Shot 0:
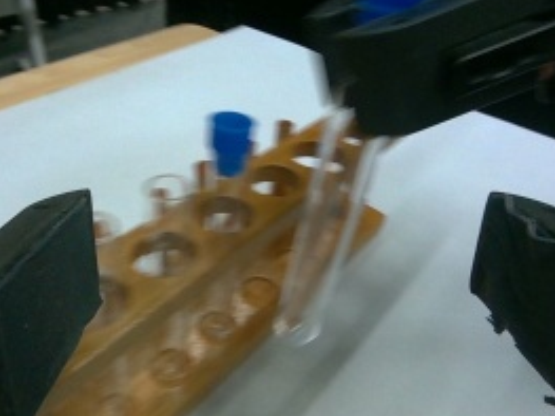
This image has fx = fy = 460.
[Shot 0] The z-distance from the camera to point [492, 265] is 88 mm.
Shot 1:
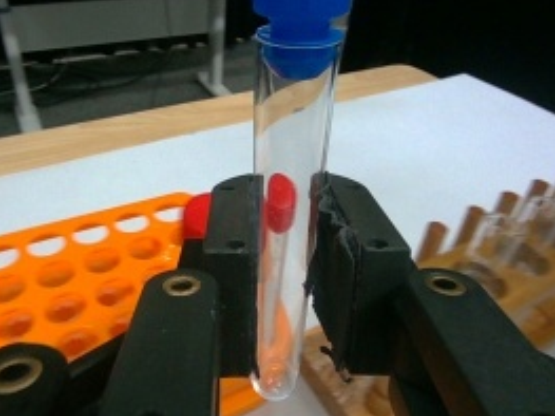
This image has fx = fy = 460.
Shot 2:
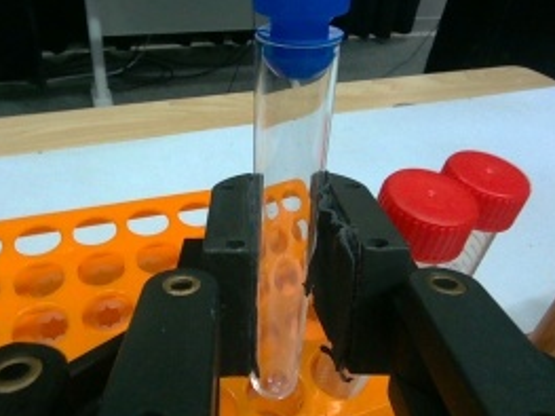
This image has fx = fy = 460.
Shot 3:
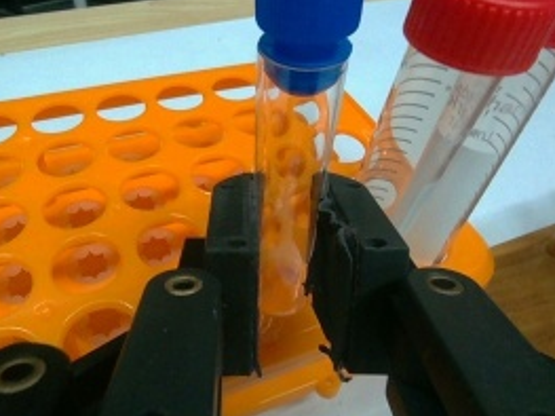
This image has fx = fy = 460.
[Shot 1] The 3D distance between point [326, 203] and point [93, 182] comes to 299 mm.
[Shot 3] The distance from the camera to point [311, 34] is 61 mm.
